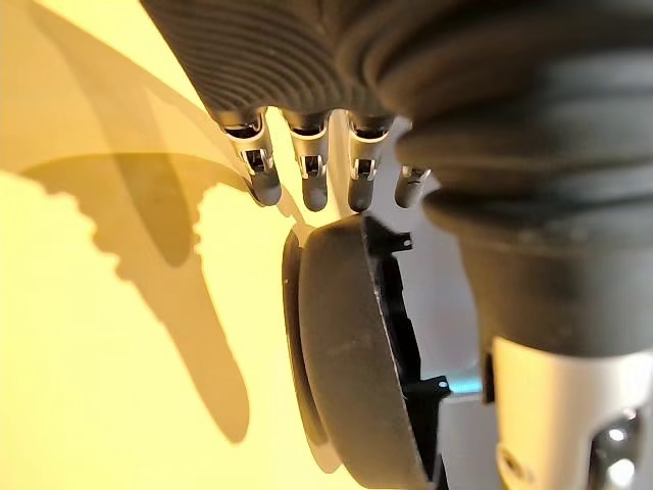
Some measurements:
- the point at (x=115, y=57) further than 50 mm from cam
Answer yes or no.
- yes
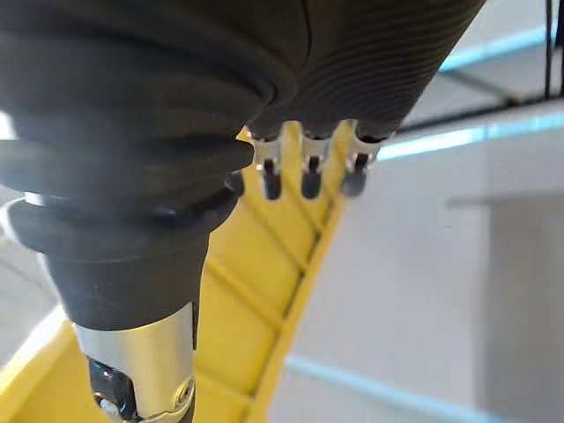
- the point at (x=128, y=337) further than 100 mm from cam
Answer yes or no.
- no
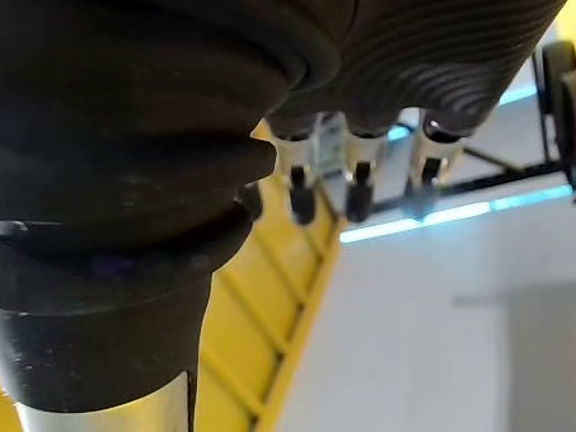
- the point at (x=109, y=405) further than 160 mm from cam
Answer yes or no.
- no
